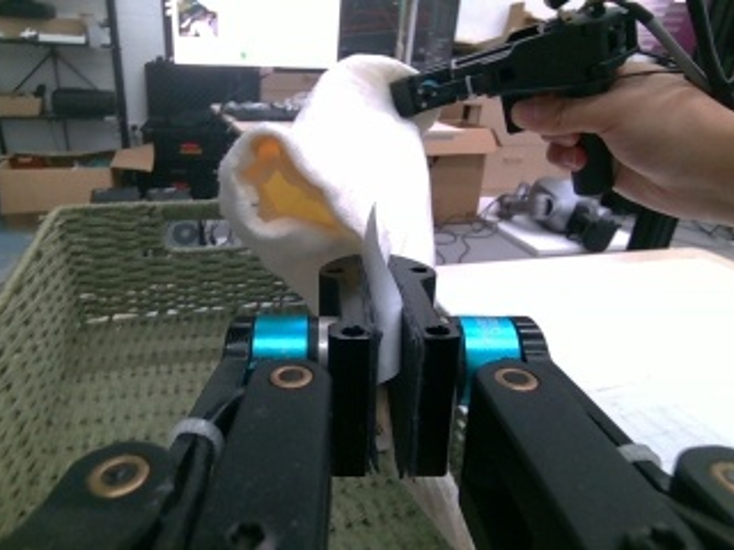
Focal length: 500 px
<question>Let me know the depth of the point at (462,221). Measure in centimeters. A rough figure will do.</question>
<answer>286 cm</answer>
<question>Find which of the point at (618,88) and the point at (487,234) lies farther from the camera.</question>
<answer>The point at (487,234)</answer>
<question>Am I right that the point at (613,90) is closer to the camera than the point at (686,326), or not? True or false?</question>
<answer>True</answer>
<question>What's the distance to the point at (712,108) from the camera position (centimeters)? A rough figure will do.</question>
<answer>27 cm</answer>
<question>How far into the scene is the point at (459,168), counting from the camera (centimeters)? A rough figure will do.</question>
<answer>270 cm</answer>
